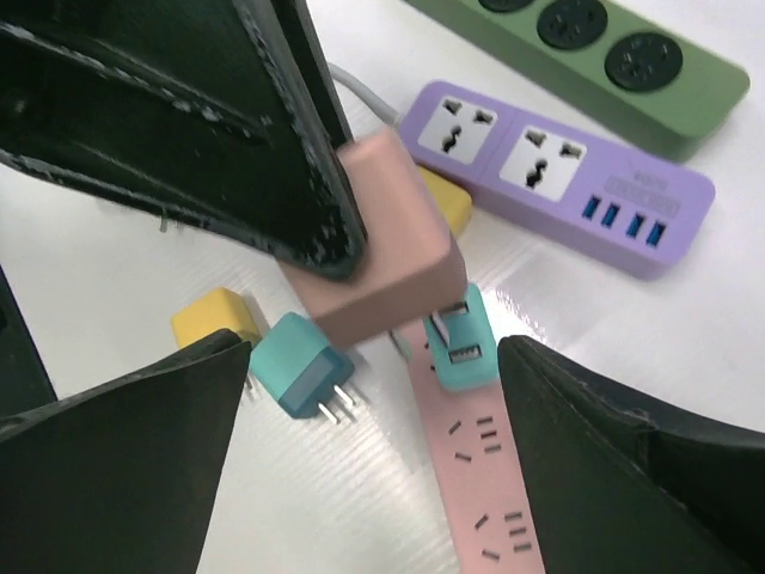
quick one: does the teal plug at pixel (295, 364) have to move left or right to line up with the gripper?
right
How should the teal plug at pixel (295, 364) be displaced, using the camera's left/right, up/down and forward/back directions, so that it sits where the green power strip at pixel (660, 90) is? Give it in cm. Positive means right and down and forward.
18.7, -14.0, -1.3
Name the object, the pink power strip at pixel (469, 431) or the yellow plug at pixel (221, 310), that is closer to the gripper's fingertips.
pink power strip
